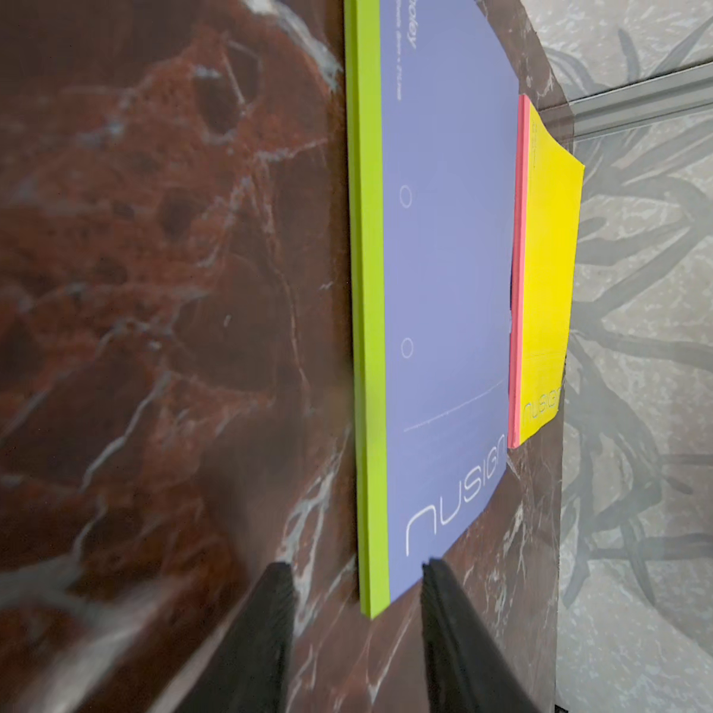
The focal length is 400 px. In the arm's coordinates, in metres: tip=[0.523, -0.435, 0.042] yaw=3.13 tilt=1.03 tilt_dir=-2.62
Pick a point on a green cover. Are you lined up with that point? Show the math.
Green cover: at (367, 50)
Spot straight below the gripper: (288, 552)
Gap right in the image: about 0.021 m
Gap up in the image: about 0.133 m
Image right, in the arm's axes = (cos(yaw), sin(yaw)) = (cos(3.13), sin(3.13)) = (-1.000, 0.012)
Image up, in the arm's axes = (-sin(yaw), cos(yaw)) = (-0.012, -1.000)
Move = gap right * image right + gap up * image up = 0.021 * (-1.000, 0.012) + 0.133 * (-0.012, -1.000) = (-0.023, -0.133) m
New position = tip + move = (0.523, -0.435) + (-0.023, -0.133) = (0.500, -0.568) m
Distance to move = sqrt((-0.023)^2 + (-0.133)^2) = 0.135 m
Lined up (within 0.02 m)? 0.135 >= 0.02, so no
